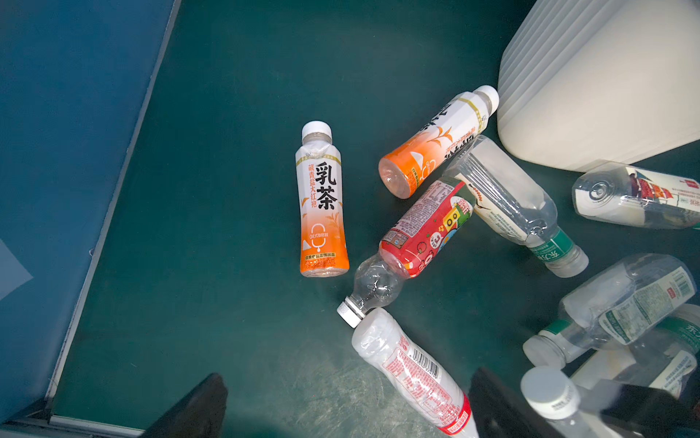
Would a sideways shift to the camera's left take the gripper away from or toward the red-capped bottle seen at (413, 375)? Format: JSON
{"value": "away from"}
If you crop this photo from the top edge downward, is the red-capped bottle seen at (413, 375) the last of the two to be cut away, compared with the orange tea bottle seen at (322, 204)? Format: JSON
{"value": "yes"}
